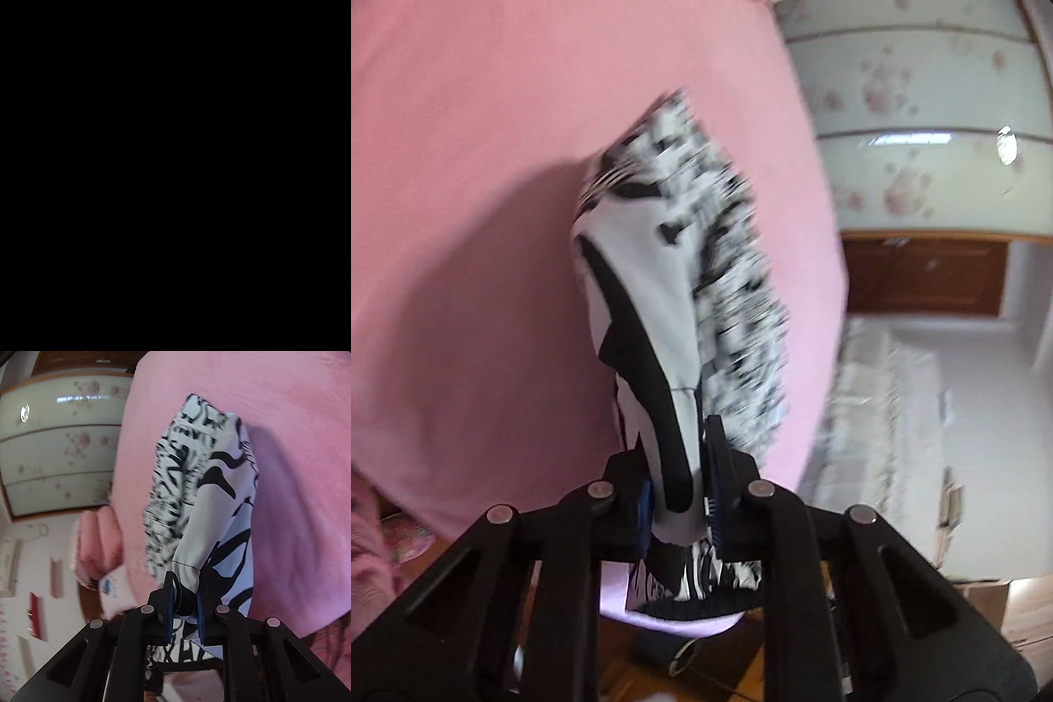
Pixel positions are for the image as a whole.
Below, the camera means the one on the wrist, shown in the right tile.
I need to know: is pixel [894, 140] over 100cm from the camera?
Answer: yes
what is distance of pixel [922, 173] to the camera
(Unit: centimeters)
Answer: approx. 173.0cm
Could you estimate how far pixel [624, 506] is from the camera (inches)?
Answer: approx. 3.0in
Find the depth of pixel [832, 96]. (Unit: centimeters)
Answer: approx. 167.0cm
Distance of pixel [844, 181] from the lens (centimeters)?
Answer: approx. 203.9cm
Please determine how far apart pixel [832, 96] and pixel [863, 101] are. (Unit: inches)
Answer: approx. 8.8in
